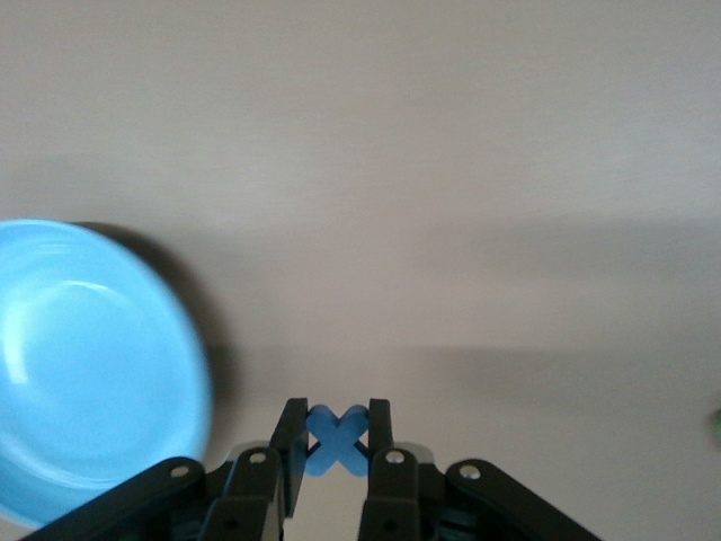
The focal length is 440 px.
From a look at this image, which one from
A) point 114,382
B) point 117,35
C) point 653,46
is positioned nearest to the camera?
point 653,46

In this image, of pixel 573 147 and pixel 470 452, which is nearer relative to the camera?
pixel 573 147

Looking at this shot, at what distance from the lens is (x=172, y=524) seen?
10.6 centimetres

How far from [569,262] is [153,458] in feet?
0.922

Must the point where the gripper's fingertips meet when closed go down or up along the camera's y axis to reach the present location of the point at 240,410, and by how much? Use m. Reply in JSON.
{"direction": "down", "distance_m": 0.023}

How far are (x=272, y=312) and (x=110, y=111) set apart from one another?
15.4 cm

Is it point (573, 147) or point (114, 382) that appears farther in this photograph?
point (114, 382)

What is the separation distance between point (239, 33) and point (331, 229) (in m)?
0.120

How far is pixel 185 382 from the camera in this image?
0.887ft

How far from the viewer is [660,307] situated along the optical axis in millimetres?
236

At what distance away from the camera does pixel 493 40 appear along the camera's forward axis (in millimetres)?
226

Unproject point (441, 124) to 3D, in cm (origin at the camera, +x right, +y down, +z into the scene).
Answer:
(4.2, -8.2, 23.6)

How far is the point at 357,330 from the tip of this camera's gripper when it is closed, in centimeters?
9.9

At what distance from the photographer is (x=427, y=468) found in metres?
0.122

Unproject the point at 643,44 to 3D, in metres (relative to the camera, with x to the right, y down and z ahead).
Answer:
(0.141, -0.116, 0.218)

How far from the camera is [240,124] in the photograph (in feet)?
0.817

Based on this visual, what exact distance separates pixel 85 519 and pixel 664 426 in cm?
27.7

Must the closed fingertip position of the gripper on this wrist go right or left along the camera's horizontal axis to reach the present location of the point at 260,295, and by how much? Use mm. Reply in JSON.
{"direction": "left", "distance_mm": 52}

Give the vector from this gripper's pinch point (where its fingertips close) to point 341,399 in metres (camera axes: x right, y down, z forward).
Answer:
(-0.003, 0.013, 0.101)

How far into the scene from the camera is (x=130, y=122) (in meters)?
0.257

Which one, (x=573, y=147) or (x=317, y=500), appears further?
(x=317, y=500)

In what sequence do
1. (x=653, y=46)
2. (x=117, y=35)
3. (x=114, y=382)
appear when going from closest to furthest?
(x=653, y=46), (x=117, y=35), (x=114, y=382)

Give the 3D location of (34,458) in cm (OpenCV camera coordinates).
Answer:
(-22.3, 12.4, 29.4)

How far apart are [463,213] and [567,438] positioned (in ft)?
0.474

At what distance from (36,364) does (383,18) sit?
0.304 metres

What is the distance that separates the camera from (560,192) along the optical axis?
0.233 metres

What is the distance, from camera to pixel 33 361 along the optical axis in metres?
0.285
